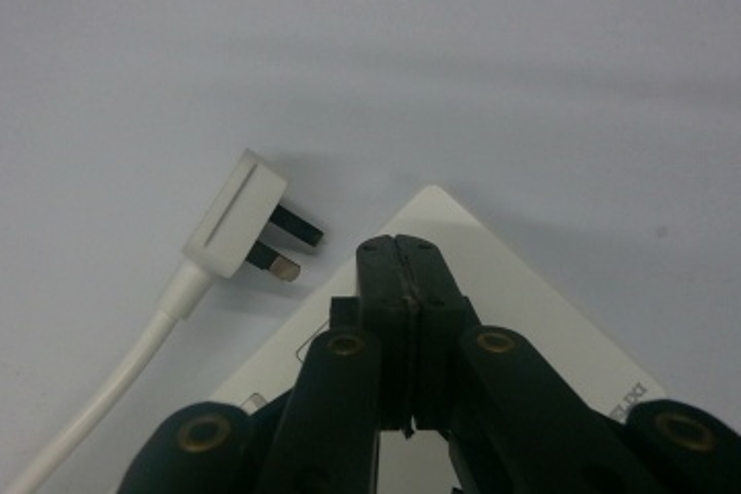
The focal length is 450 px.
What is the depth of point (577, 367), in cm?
11.3
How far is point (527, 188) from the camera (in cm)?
14.8
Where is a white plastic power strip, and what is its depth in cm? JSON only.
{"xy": [519, 303], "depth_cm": 11.7}
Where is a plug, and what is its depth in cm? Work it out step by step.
Pixel: (225, 243)
Edges: (197, 224), (286, 281)
Apparent size = sqrt((286 - 197)**2 + (281 - 224)**2) = 106 px
Actual size ~ 3.1 cm
Distance = focal length * actual size / apparent size = 450 * 3.1 / 106 = 13.2 cm
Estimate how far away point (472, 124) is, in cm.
15.4
